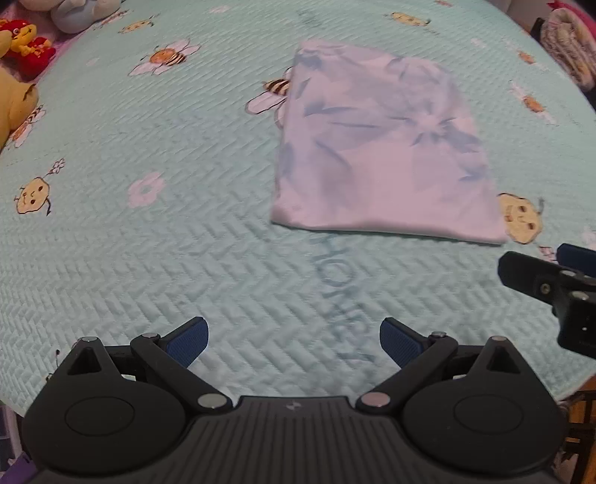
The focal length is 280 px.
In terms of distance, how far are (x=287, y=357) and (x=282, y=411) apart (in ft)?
0.603

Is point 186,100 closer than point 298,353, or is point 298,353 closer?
point 298,353

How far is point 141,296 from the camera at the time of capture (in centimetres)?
24.9

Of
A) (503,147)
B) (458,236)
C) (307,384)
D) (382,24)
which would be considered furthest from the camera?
(382,24)

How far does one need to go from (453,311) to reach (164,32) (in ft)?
2.512

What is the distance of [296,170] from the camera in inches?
11.47

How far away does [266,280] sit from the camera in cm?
25.7

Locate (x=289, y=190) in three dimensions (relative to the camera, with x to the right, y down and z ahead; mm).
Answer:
(-4, -64, 282)

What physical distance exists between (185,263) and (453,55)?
2.130 ft

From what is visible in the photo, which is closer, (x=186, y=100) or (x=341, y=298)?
(x=341, y=298)

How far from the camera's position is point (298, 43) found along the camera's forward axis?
0.399m

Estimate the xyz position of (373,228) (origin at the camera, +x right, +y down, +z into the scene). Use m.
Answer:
(0.079, -0.025, 0.268)

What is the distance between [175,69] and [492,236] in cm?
54.8

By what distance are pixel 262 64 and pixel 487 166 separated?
0.376m

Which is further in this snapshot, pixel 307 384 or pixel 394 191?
pixel 394 191

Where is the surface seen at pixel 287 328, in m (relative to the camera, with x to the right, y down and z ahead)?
(-0.006, 0.067, 0.241)

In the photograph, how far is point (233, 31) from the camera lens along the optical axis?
1.382 feet

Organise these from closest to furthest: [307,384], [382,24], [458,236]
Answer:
1. [307,384]
2. [458,236]
3. [382,24]

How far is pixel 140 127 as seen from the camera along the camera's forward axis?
0.329m

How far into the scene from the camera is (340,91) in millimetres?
334

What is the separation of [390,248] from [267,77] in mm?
311

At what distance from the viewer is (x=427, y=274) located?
25.5cm

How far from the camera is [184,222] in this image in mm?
277
